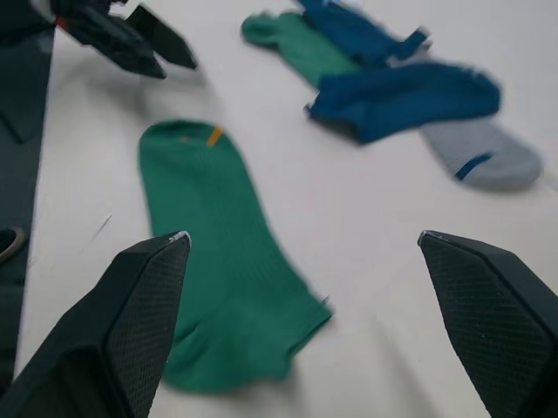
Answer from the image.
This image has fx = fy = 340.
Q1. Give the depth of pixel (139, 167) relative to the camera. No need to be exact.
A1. Depth: 26 centimetres.

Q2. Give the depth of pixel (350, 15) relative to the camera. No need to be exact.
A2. Depth: 44 centimetres.

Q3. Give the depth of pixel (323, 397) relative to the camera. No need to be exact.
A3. Depth: 17 centimetres.

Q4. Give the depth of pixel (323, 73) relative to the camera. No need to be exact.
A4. Depth: 36 centimetres.

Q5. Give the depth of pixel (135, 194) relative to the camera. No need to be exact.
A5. Depth: 25 centimetres.

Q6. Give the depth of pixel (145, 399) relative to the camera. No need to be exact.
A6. Depth: 7 centimetres.

